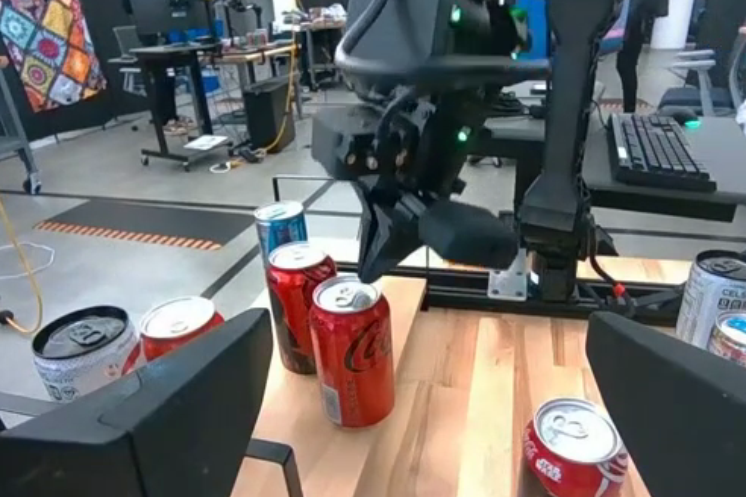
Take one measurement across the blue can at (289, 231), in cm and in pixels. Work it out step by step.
Actual size ≈ 5.0 cm
Opposite edges: (258, 237), (306, 228)
Apparent size = √((306 − 258)² + (237 − 228)²) = 49 px
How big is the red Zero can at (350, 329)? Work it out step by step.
Actual size ≈ 12.8 cm
Opposite edges: (347, 276), (357, 425)
Apparent size = √((357 − 347)² + (425 − 276)²) = 149 px
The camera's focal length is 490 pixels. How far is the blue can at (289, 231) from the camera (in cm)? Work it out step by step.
Depth = focal length × actual size / apparent size = 490 × 5.0 / 49 = 50.0 cm
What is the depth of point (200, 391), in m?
0.074
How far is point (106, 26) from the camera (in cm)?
515.6
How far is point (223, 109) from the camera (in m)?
5.033
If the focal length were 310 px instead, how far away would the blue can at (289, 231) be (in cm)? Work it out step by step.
Depth = focal length × actual size / apparent size = 310 × 5.0 / 49 = 31.6 cm
